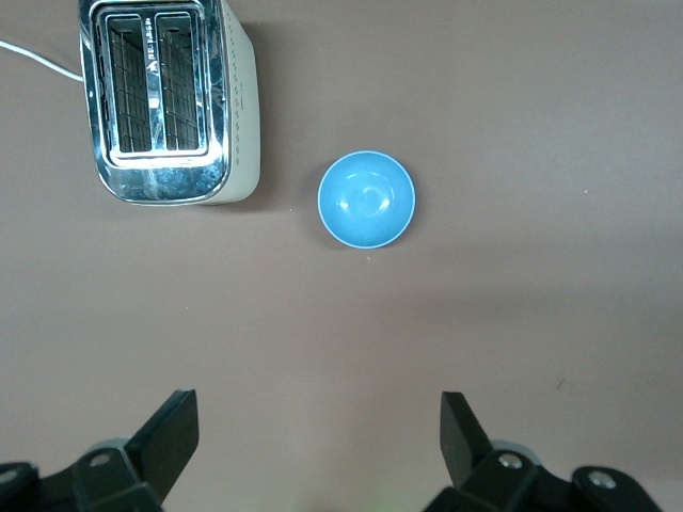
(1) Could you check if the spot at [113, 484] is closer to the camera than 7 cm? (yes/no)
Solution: no
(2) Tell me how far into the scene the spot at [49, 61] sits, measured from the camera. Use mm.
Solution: 604 mm
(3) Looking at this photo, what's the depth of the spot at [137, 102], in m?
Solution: 0.476 m
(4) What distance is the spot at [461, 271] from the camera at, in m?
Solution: 0.646 m
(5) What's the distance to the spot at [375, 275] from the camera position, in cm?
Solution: 65.0 cm
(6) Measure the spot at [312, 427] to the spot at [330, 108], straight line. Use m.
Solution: 0.510 m
